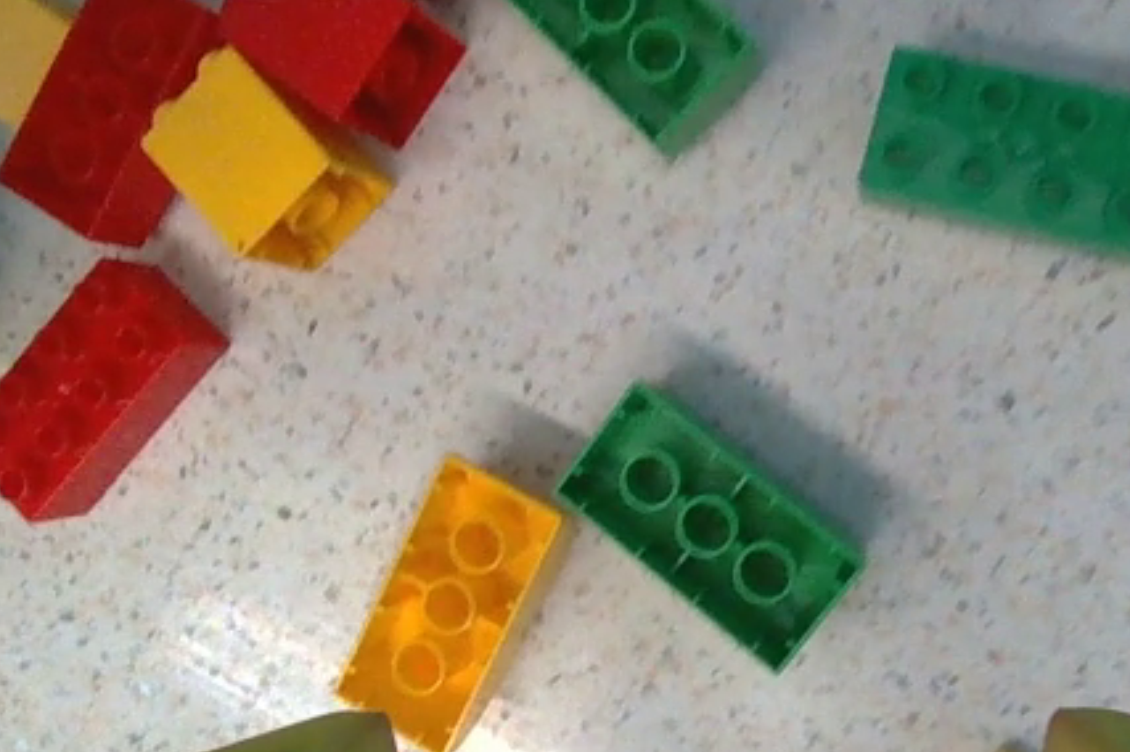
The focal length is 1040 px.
### After turning this image 90 degrees to the right, is the yellow brick near (284, 184) in the bottom or top half?
Top.

### If a hook dragged the yellow brick near (284, 184) horizontally until it lined up with the picture's centre, would it move right or left?
Right.

